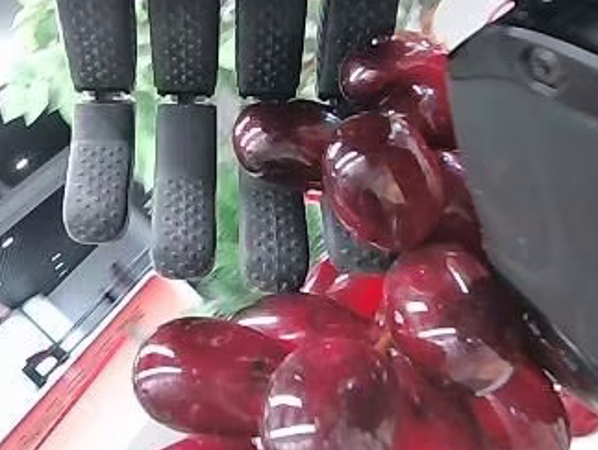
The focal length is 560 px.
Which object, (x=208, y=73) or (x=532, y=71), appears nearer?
(x=532, y=71)

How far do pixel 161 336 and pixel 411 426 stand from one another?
0.142 ft

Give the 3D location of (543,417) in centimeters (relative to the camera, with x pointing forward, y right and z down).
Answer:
(9.5, 3.6, 2.8)

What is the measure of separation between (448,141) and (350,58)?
1.24 inches

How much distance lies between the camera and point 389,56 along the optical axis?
0.118 metres

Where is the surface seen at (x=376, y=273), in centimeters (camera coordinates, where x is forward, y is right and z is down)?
(11.4, 1.5, 0.9)

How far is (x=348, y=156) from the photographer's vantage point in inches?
3.92

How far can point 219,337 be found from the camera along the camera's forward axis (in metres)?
0.100

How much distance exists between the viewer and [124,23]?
11.6cm

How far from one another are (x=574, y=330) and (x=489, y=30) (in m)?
0.041

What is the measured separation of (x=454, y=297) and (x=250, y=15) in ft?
0.246

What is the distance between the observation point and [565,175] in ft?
0.217

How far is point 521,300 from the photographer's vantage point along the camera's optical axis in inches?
3.46

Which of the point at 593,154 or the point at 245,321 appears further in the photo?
the point at 245,321

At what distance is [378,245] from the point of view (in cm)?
10.1

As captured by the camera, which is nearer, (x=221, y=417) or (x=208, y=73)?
(x=221, y=417)

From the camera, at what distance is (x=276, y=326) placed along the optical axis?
0.107m

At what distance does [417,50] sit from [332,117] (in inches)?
0.95

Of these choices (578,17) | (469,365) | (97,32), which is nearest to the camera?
(578,17)

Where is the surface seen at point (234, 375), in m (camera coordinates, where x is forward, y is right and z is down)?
(0.096, -0.011, 0.025)

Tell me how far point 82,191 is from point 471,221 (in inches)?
3.36

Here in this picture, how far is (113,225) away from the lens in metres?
0.131

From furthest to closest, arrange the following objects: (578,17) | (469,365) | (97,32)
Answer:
(97,32)
(469,365)
(578,17)
